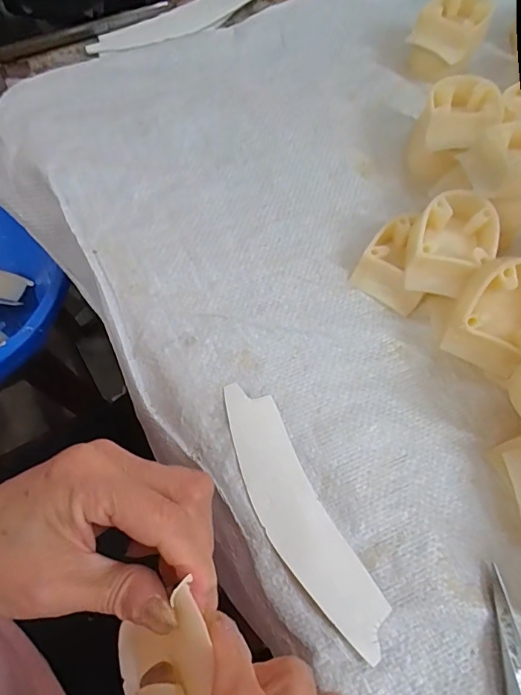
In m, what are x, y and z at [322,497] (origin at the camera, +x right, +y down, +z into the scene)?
(0.034, 0.083, 0.241)

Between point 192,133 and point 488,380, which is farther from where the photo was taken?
point 192,133

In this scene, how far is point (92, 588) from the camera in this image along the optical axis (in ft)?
0.52

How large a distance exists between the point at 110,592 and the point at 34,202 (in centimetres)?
28.9

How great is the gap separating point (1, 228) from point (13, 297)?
130 mm

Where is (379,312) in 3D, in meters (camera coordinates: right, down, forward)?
(0.076, -0.021, 0.296)

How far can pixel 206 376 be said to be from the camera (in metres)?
0.27

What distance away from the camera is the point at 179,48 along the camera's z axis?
0.41 metres

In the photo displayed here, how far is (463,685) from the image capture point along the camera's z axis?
202mm

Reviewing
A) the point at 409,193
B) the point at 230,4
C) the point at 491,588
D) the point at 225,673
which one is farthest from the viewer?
the point at 230,4

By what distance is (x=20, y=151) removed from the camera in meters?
0.34

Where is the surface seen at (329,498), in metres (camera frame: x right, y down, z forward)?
(0.038, 0.084, 0.241)

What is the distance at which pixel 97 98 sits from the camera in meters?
0.36

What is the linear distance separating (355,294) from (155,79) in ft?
0.79

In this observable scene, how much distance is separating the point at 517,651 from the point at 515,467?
88 millimetres

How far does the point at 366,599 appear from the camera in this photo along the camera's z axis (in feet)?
0.71

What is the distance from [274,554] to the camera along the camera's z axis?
0.747 feet

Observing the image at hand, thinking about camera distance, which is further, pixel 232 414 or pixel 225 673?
pixel 232 414

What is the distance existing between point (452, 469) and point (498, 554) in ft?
0.16

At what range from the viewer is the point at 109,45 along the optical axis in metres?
0.41

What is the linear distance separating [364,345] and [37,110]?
29.8 cm

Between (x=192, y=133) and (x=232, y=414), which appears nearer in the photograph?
(x=232, y=414)

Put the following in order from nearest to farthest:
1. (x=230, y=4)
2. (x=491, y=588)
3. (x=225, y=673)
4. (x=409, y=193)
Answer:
(x=225, y=673) → (x=491, y=588) → (x=409, y=193) → (x=230, y=4)
